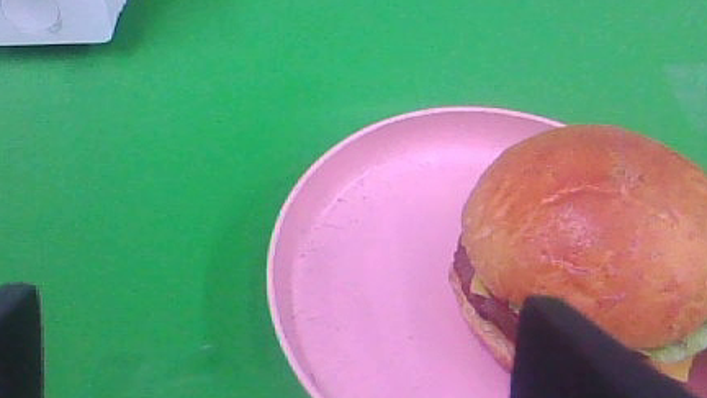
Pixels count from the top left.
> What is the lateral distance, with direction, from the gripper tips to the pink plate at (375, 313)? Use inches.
1.9 right
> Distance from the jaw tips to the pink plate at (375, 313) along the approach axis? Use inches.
9.0
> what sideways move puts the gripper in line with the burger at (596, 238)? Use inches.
4.4 right
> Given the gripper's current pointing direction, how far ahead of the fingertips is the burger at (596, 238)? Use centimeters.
15.3
